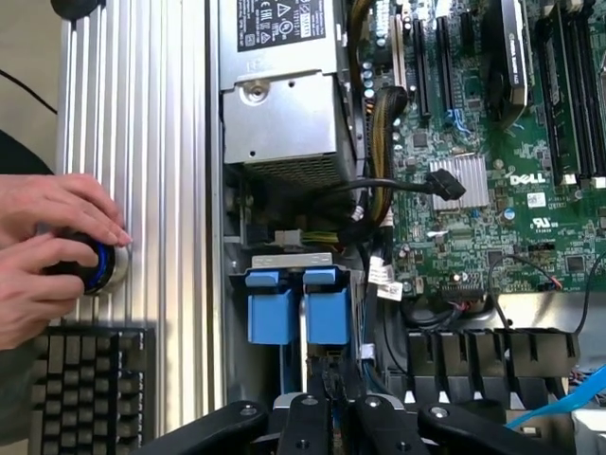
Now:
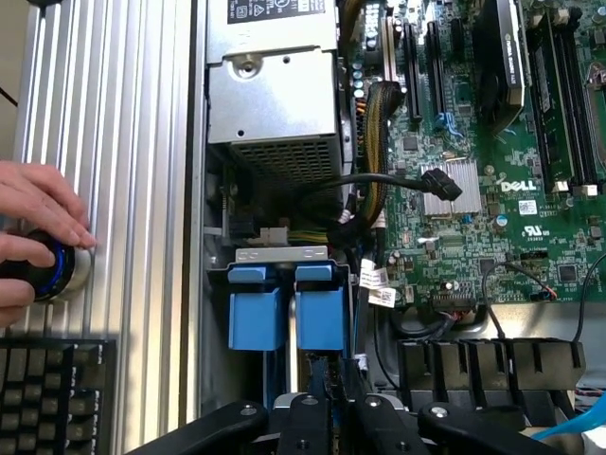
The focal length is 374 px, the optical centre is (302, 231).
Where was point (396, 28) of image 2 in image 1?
[405, 26]
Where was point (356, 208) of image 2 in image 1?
[368, 204]
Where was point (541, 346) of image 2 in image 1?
[537, 337]
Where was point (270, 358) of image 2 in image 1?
[286, 349]
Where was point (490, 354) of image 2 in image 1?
[489, 344]
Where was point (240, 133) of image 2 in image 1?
[252, 153]
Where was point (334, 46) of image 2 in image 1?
[334, 69]
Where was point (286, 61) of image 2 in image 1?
[291, 85]
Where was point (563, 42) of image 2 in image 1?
[577, 29]
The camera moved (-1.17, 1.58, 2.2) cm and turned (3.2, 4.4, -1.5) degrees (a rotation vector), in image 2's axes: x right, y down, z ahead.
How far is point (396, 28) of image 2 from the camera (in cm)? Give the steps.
Same point in image 1: (405, 26)
Lens distortion: small
Corrected for the turn = (405, 26) rotated by (-3.2, -4.4, 1.5) degrees = (377, 58)
Disparity in y = 58 − 28 = 30 px
Pixels from centre = 58 − 231 = -173 px
Depth = (focal length × move down − pixels from centre × move ahead) ÷ disparity = (374 × 1.58 − (-173) × 2.2) ÷ 30 = (590.92 − (-380.6)) ÷ 30 = 971.52 ÷ 30 = 32.4 cm
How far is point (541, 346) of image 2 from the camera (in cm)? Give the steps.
Same point in image 1: (537, 337)
Lens distortion: small
Corrected for the turn = (537, 337) rotated by (-3.2, -4.4, 1.5) degrees = (499, 360)
Disparity in x = 499 − 541 = -42 px
Pixels from centre = 499 − 302 = 197 px
Depth = (focal length × move right − pixels from centre × move ahead) ÷ disparity = (374 × (-1.17) − 197 × 2.2) ÷ (-42) = (-437.58 − 433.4) ÷ (-42) = -870.98 ÷ (-42) = 20.7 cm
